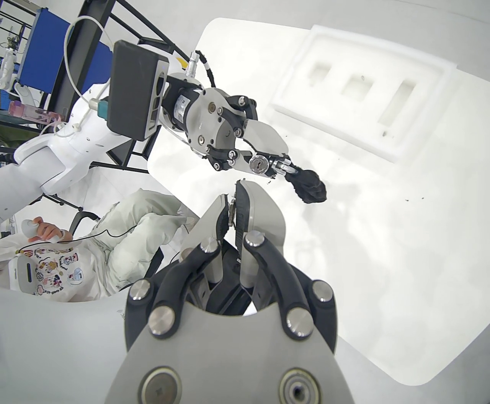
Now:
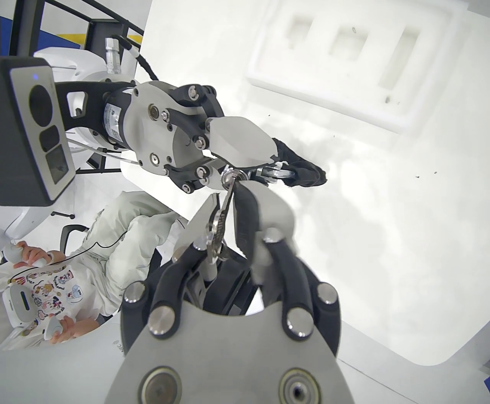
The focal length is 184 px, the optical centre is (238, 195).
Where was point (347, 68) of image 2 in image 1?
[354, 106]
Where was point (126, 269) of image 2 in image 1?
[129, 261]
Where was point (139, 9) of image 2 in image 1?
[184, 37]
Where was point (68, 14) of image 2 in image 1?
[118, 27]
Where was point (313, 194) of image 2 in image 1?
[315, 209]
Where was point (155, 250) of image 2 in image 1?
[159, 248]
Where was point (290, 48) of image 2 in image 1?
[310, 86]
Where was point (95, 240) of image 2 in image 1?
[106, 228]
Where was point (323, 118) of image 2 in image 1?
[331, 143]
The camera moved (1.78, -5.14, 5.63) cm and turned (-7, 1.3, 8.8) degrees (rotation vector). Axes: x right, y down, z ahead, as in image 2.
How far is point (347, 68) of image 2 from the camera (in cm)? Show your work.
Match in image 1: (354, 106)
Lens distortion: too large to triangulate
Depth: about 28.9 cm
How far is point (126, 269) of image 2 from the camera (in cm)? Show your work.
Match in image 1: (129, 261)
Lens distortion: small
Without the rotation = (129, 261) rotated by (7, -1.3, -8.8) degrees = (137, 253)
Shift in y = 253 - 269 = -16 px
Pixels from centre = 253 - 195 = 58 px
Depth = (focal length * move down - pixels from centre * move ahead) / shift = (184 * (-5.14) - 58 * 5.63) / (-16) = (-945.76 - 326.54) / (-16) = -1272.3 / (-16) = 79.5 cm
